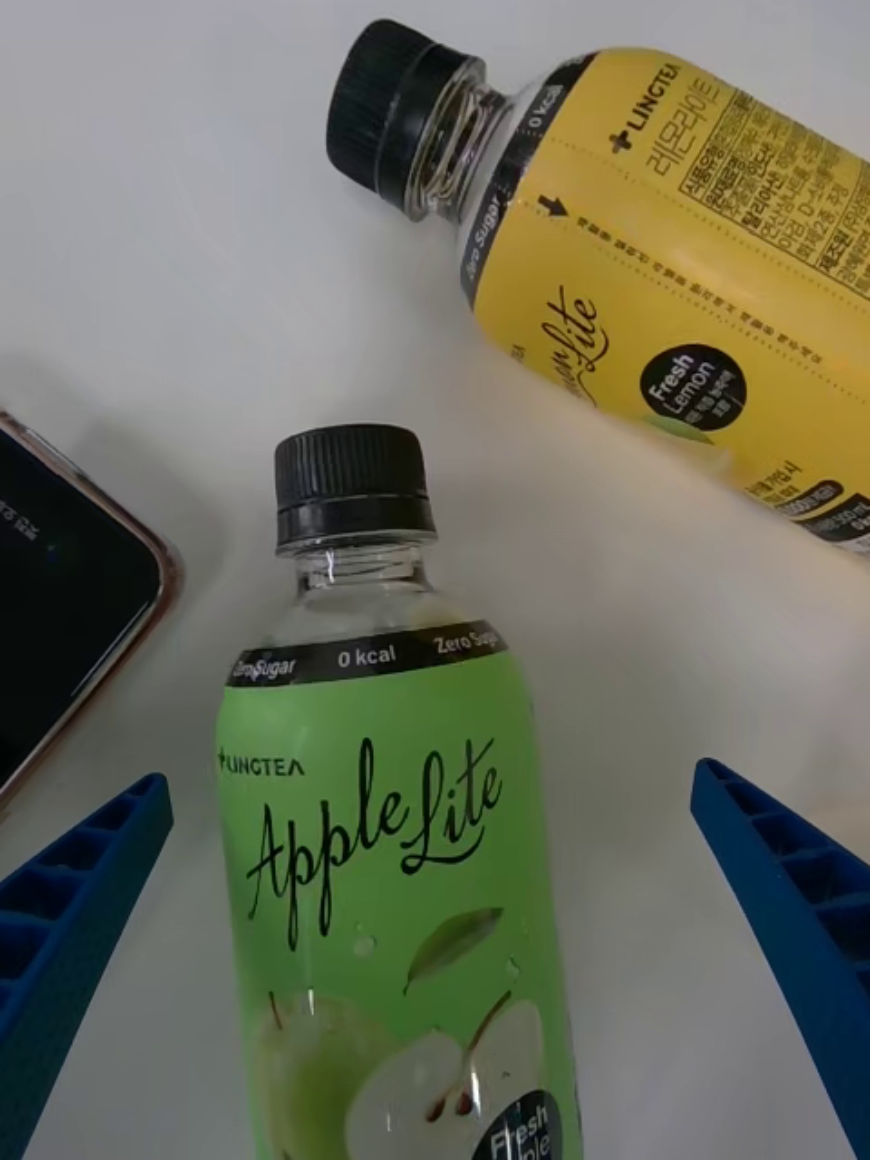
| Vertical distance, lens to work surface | 7.0 inches. |
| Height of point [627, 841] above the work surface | 0.0 inches. |
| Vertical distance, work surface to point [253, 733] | 2.2 inches. |
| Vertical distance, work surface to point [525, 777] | 2.0 inches. |
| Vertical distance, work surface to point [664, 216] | 2.4 inches. |
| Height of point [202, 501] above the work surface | 0.0 inches. |
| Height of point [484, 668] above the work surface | 2.1 inches. |
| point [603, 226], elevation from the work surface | 2.3 inches. |
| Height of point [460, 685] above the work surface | 2.3 inches. |
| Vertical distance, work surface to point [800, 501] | 1.4 inches. |
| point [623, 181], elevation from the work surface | 2.4 inches. |
